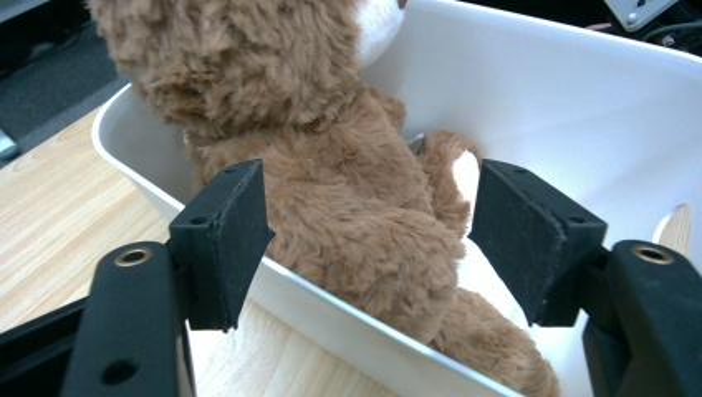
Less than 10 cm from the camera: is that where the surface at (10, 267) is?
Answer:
No.
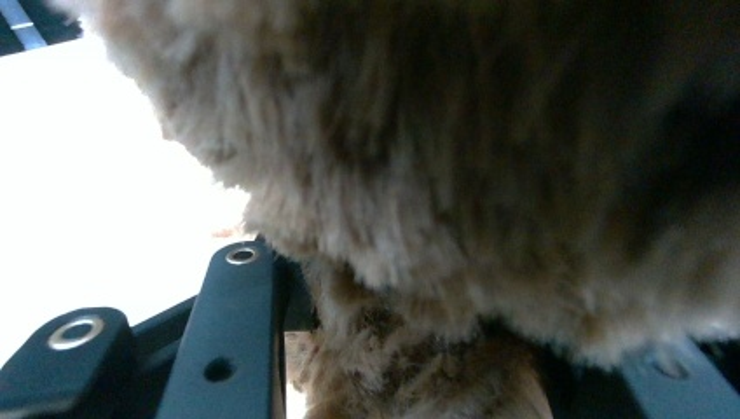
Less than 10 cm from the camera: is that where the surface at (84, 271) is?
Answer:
No.
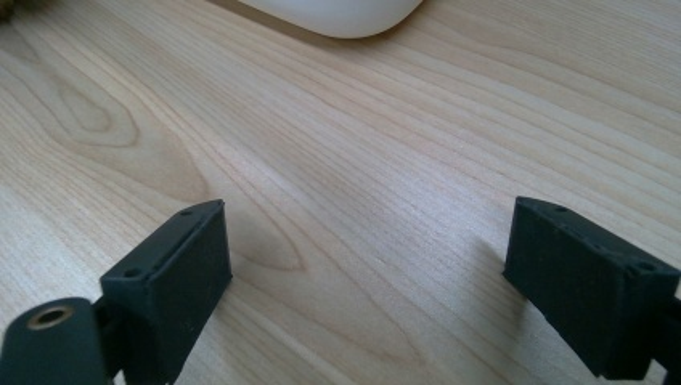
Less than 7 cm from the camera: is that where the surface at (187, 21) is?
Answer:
No.
